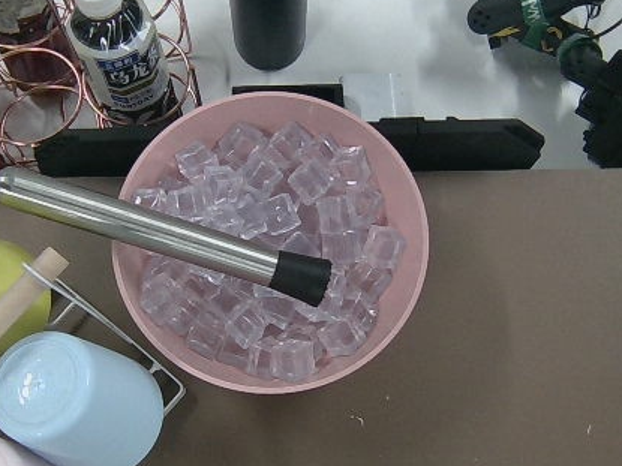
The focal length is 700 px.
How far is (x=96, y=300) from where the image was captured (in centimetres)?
51.7

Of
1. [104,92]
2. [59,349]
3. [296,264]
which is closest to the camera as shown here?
[59,349]

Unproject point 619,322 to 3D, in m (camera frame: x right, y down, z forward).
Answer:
(0.232, 0.068, 0.525)

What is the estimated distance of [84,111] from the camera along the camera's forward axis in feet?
2.072

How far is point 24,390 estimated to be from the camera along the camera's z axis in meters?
0.337

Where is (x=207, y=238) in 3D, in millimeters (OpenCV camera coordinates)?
(-63, 4, 424)

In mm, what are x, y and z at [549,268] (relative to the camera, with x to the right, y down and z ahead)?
(182, 28, 537)

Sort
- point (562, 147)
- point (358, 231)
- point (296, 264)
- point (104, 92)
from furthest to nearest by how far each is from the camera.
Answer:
1. point (562, 147)
2. point (104, 92)
3. point (358, 231)
4. point (296, 264)

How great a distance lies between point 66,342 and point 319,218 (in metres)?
0.198

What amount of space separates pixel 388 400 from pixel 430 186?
0.563 feet

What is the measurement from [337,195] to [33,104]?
337 mm

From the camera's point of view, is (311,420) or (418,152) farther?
(418,152)

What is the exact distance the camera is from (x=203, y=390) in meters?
0.497

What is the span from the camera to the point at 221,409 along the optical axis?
49.3 centimetres

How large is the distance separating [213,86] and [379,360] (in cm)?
33.2

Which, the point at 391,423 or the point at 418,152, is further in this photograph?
the point at 418,152

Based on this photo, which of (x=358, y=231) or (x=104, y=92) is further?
(x=104, y=92)

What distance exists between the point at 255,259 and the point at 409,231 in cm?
10.5

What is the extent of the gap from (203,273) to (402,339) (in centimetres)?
15.7

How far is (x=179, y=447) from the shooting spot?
48.3 cm

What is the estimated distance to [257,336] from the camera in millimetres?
459

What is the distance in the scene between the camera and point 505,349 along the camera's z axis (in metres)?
0.515

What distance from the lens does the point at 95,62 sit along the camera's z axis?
50.2 cm
